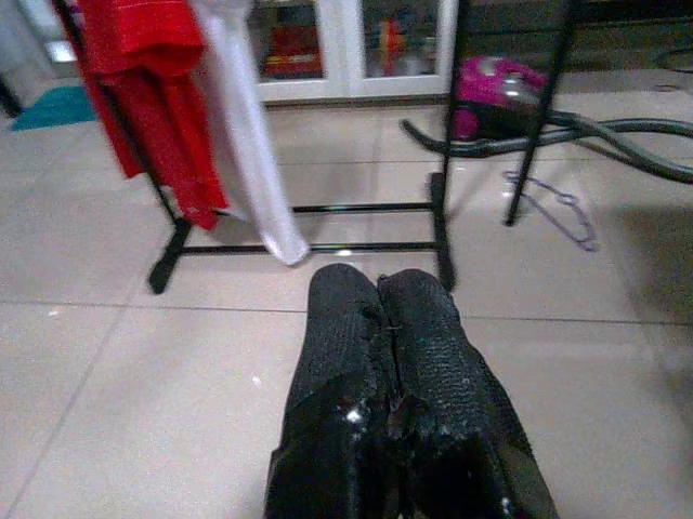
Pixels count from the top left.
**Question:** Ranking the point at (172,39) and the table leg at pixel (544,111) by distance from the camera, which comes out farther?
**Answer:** the table leg at pixel (544,111)

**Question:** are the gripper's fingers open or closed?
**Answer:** they look closed, with the two fingers side by side.

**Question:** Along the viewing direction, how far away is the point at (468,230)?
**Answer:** 101.8cm

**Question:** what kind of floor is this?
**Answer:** it's a shiny, light-coloured tiled floor.

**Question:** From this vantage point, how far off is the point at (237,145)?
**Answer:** 79.8cm

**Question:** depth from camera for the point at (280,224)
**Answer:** 89.9cm

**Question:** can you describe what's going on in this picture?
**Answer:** a black gripper is pointing out over a tiled floor toward a black metal rack with red and white clothes hanging on it. there's a pink-purple vacuum cleaner with a grey hose on the right, and a purple hanger lying near it. a white cabinet with glass panes stands in the background.

